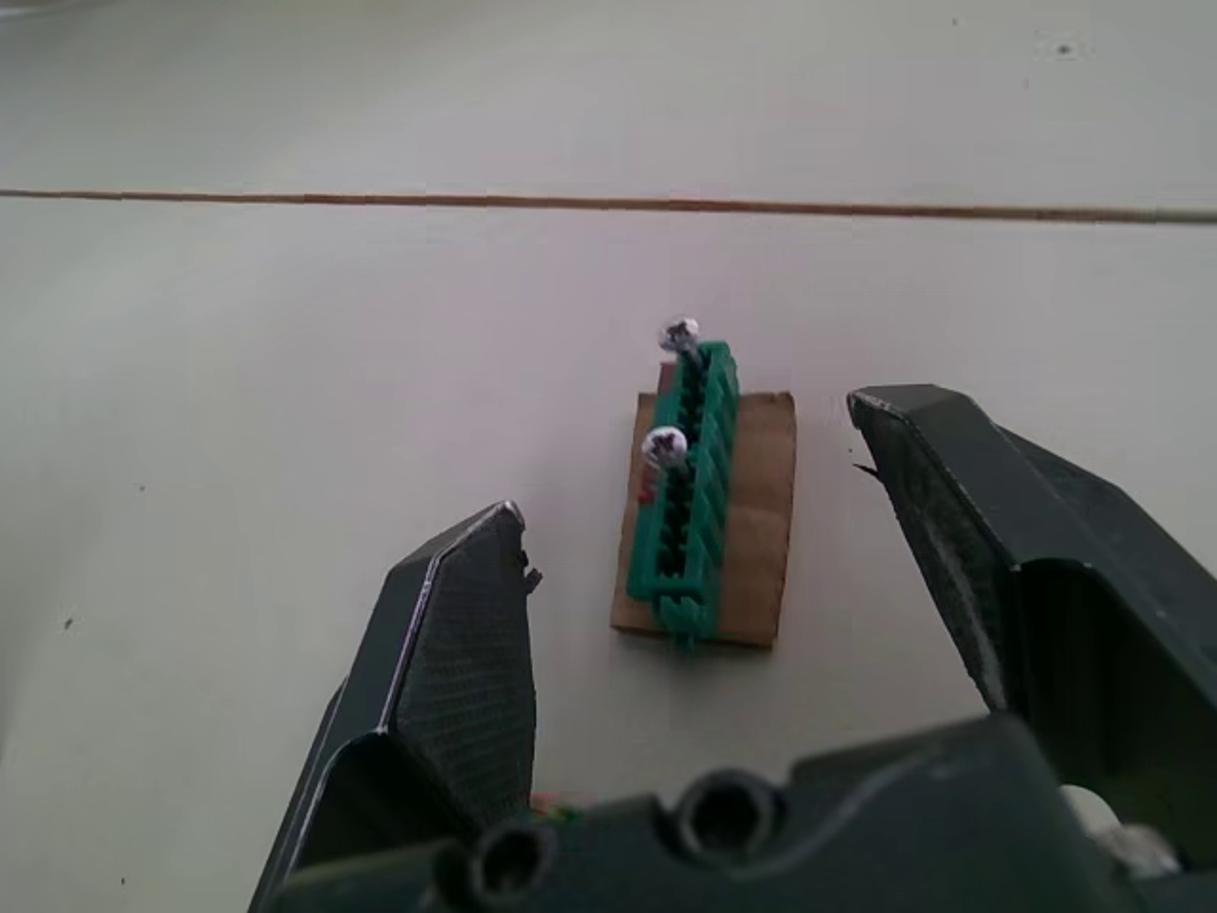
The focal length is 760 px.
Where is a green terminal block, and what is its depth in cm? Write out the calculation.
Location: (681, 495)
Opposite edges: (669, 630), (700, 343)
Span in pixels = √((700 - 669)² + (630 - 343)²) = 289 px
True span ≈ 4.7 cm
Distance = focal length · true span / span in pixels = 760 · 4.7 / 289 = 12.4 cm
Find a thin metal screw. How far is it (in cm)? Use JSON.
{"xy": [666, 446], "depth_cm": 11.3}
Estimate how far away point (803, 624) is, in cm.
12.0
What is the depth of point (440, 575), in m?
0.081
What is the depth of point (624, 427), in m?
0.145
